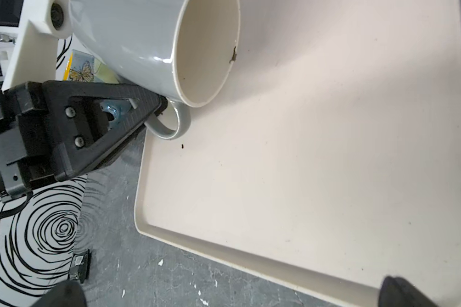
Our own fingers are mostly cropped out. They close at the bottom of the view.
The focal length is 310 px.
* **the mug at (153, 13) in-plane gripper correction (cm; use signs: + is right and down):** [-4.5, -6.0]
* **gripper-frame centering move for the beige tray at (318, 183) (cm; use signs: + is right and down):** [5.5, 3.6]
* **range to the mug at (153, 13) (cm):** 17.3
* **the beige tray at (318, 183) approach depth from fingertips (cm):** 9.8
